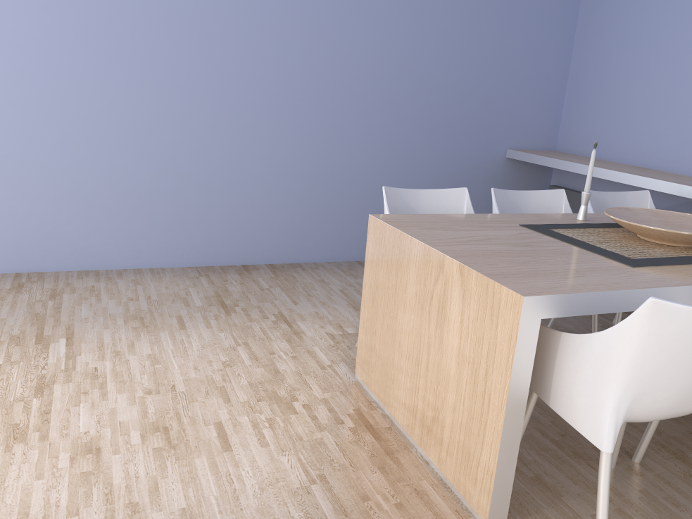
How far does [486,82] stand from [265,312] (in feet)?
7.84

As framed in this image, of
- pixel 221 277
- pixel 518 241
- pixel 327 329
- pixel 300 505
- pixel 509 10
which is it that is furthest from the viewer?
pixel 509 10

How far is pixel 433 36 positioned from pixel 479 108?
0.62 meters

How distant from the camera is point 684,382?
1548 mm

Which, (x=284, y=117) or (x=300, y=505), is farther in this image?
(x=284, y=117)

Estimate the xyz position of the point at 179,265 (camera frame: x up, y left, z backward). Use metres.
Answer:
(-0.04, 1.07, -4.02)

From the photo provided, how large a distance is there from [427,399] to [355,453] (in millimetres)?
311

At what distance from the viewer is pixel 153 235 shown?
3.90 m

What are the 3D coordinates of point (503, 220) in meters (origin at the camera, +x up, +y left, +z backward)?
(0.16, -0.66, -2.59)

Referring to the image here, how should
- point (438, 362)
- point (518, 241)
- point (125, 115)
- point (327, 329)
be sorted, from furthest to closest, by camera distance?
point (125, 115) → point (327, 329) → point (518, 241) → point (438, 362)

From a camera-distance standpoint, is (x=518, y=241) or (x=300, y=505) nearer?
(x=300, y=505)

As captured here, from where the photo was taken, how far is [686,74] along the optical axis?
12.4 ft

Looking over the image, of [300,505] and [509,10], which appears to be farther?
[509,10]

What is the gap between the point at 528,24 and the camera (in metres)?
4.46

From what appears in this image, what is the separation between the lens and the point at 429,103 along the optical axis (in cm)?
434

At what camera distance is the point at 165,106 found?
372 cm

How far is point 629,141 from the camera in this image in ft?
13.8

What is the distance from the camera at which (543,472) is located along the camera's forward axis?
6.92 ft

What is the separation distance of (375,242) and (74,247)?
2.17 meters

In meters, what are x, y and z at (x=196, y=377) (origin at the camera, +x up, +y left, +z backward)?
(-0.49, 0.62, -2.58)

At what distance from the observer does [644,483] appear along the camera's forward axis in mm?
2093

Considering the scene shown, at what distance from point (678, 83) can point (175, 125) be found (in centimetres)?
309

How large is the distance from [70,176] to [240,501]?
2.50 m
